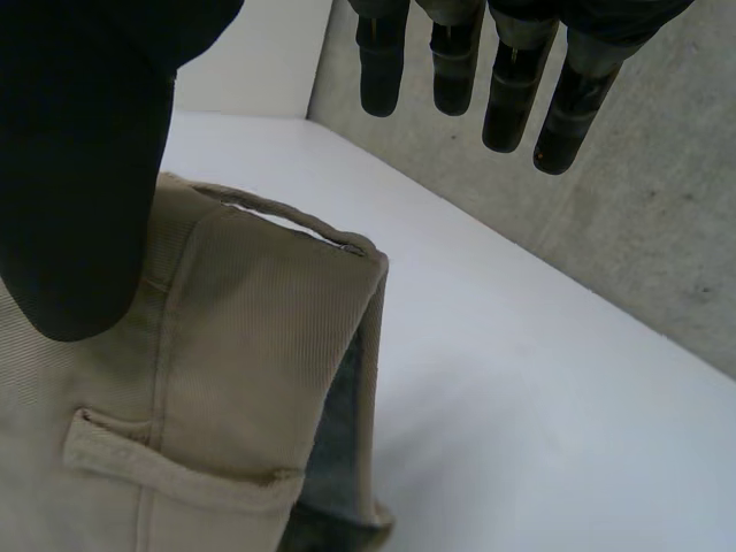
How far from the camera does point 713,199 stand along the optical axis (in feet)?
1.760

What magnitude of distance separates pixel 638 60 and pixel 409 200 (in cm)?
35.6

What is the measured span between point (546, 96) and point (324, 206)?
1.158 ft

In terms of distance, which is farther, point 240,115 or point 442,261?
point 240,115

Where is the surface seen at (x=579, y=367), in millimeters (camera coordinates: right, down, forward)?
(222, 98, 466)

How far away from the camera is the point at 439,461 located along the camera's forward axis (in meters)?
0.311

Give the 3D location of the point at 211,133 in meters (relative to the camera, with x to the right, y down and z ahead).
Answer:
(-0.249, -0.225, 0.734)

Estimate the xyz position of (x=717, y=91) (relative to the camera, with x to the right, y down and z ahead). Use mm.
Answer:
(406, -208, 516)

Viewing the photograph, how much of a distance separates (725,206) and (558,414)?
1.167 ft

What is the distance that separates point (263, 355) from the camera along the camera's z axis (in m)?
0.117

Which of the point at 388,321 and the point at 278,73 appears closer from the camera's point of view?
the point at 388,321

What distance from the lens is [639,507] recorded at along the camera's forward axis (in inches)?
12.96

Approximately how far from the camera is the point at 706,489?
368mm

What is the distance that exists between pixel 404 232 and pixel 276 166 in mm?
232

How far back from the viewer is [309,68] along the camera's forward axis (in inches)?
36.11

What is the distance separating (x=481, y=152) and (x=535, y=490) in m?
0.548

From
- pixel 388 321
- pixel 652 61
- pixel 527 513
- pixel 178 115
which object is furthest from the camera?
pixel 178 115

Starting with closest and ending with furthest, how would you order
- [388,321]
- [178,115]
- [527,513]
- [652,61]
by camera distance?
[527,513] → [388,321] → [652,61] → [178,115]

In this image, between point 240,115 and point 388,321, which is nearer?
point 388,321

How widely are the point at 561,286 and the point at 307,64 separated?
25.50 inches

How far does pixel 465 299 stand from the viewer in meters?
0.514

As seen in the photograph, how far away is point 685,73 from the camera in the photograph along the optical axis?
53.2 centimetres

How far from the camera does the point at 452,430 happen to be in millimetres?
338
